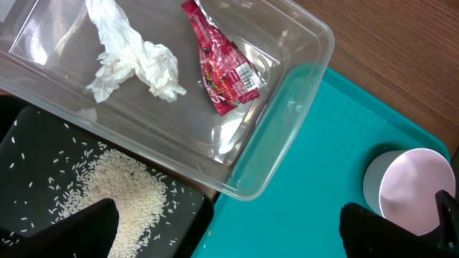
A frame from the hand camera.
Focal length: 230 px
The gap from the gripper tips to the red wrapper at (233,82) is around 21.1 cm.
The white tissue at (133,56) sits 24.1 cm from the camera.
The distance from the fingertips to the bare teal serving tray at (281,225) is 27.3 cm.
To face the white tissue at (133,56) head-on, the hand should translate 10.1 cm to the left and 3.5 cm up.
